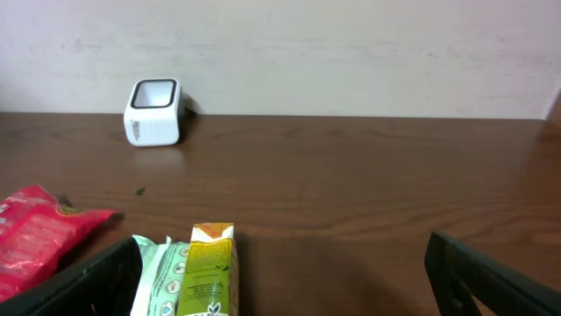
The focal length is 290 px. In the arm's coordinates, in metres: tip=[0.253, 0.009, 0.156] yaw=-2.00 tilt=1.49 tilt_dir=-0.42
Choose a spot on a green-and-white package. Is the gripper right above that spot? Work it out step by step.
Green-and-white package: pixel (164, 255)
Where the gripper would land: below the image
Error right in the image ~ -0.106 m
Error up in the image ~ 0.113 m
Image right, in the arm's axes = (cos(yaw), sin(yaw)) = (cos(-2.00), sin(-2.00)) = (-0.416, -0.909)
Image up, in the arm's axes = (-sin(yaw), cos(yaw)) = (0.909, -0.416)
Move = error right * image right + error up * image up = -0.106 * (-0.416, -0.909) + 0.113 * (0.909, -0.416) = (0.147, 0.049) m
Target = tip + move = (0.253, 0.009) + (0.147, 0.049) = (0.400, 0.058) m
Length of the move = sqrt(0.147**2 + 0.049**2) = 0.155 m
Lined up (within 0.02 m)? 0.155 >= 0.02, so no
